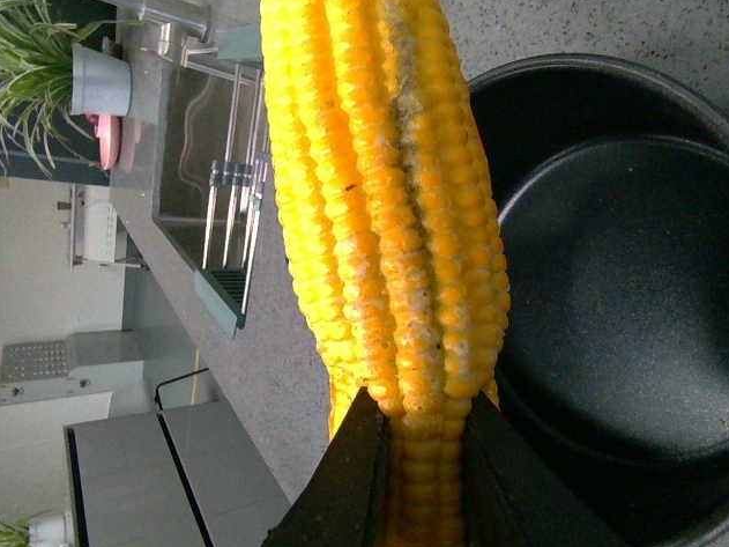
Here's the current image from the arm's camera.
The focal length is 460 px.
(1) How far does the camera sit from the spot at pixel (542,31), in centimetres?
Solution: 24.0
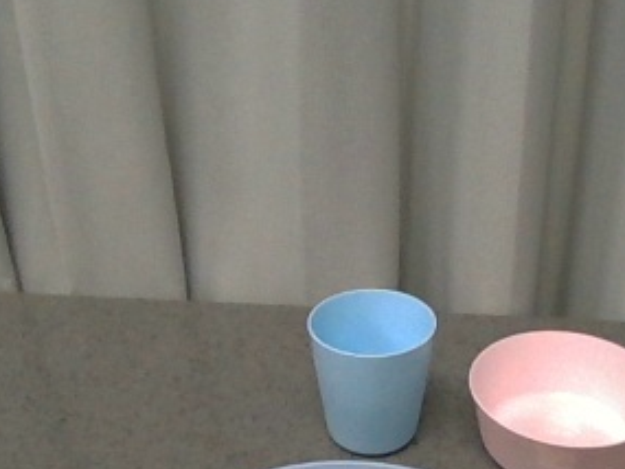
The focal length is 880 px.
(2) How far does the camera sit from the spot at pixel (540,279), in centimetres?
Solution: 70.6
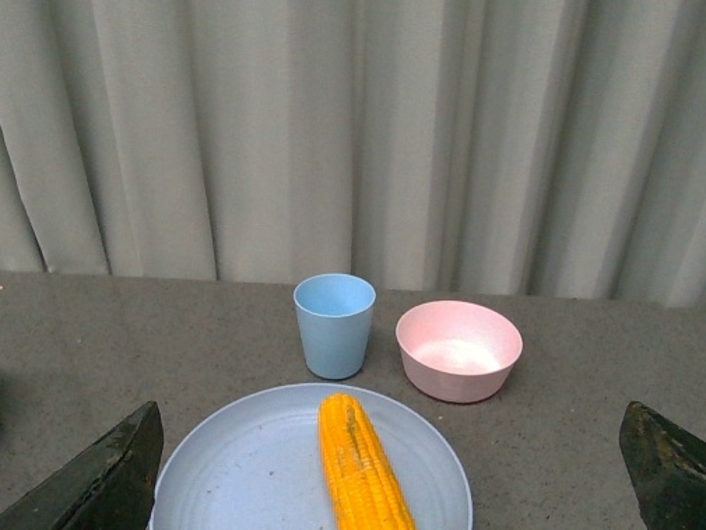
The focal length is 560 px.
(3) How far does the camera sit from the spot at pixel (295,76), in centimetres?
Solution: 57.7
